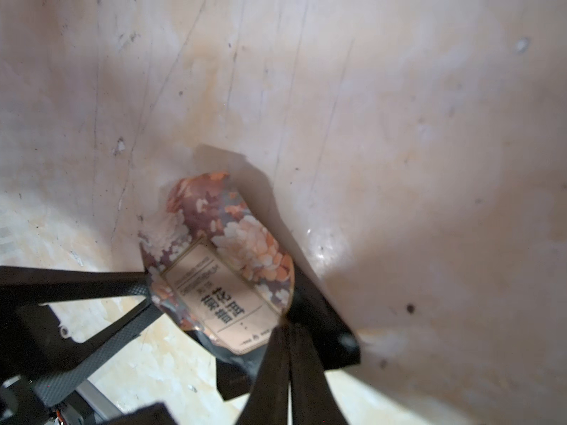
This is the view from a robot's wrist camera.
closer to viewer the surface at (530, 261) vs the surface at (226, 58) ... The surface at (530, 261).
closer to camera (the surface at (214, 71) vs the surface at (171, 343)) ... The surface at (214, 71).
further back: the surface at (349, 383) or the surface at (136, 404) ... The surface at (136, 404).
the surface at (522, 358) z distance from camera ... 6.6 centimeters.
distance between the surface at (171, 343) and the surface at (530, 261) ... 17.6 centimeters.
